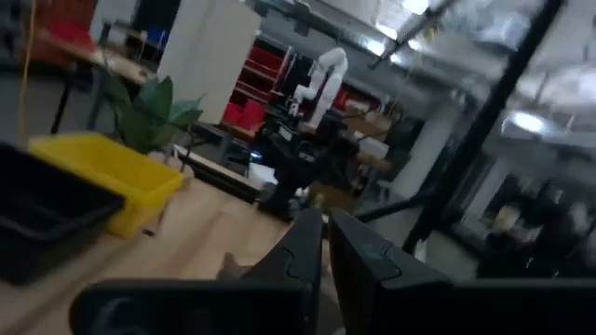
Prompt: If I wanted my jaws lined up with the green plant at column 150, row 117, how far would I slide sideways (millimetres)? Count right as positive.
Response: -243

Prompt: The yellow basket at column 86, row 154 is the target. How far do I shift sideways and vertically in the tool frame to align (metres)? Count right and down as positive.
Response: -0.317, 0.068

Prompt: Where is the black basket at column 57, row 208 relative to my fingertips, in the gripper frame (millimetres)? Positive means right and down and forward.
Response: -287, 101, 205

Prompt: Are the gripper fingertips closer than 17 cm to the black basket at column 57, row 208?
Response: no

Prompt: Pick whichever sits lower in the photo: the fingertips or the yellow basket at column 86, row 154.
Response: the fingertips

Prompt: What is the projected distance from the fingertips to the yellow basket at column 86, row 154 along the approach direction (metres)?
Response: 0.311

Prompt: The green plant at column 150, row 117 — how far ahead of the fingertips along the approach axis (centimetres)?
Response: 36.5

